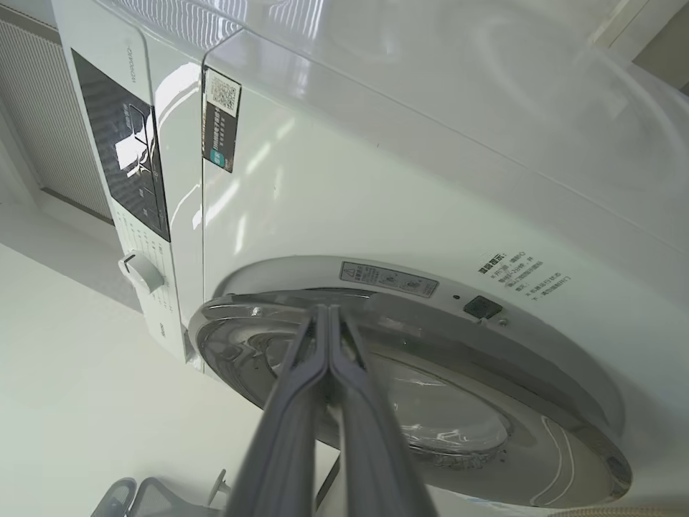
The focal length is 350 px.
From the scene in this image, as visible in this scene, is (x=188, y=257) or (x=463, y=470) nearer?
(x=188, y=257)

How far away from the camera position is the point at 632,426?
31.7cm

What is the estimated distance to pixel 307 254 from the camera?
0.925 feet

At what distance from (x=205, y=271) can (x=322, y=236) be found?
161mm

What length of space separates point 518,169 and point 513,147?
21mm

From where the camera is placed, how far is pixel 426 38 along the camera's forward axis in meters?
0.302

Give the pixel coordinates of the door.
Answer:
(433, 417)

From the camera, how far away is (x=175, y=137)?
0.244 metres

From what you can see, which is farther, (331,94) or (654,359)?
(654,359)

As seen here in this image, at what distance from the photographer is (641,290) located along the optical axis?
21.2cm

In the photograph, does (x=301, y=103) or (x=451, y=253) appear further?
(x=451, y=253)

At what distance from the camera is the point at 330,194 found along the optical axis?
23.2 cm

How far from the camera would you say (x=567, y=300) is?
0.773ft

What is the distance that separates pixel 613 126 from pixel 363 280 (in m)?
0.244

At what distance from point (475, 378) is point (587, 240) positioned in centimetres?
10.4

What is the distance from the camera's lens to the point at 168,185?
28.4cm

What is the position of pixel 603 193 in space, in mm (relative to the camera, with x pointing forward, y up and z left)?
(236, 41, -164)

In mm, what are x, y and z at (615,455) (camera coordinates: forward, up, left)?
(252, -143, -197)
